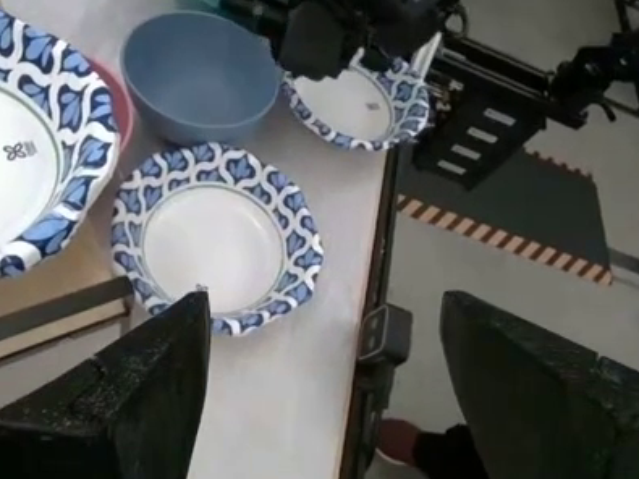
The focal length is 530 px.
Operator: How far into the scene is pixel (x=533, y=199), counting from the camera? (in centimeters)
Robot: 227.0 cm
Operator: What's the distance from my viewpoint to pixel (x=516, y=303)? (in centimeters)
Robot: 198.3 cm
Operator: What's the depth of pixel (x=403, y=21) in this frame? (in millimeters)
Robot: 416 mm
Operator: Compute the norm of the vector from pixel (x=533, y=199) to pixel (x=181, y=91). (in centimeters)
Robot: 202.5 cm
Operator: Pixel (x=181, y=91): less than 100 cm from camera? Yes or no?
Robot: yes
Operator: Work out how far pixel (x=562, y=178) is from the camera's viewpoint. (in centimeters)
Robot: 241.5 cm
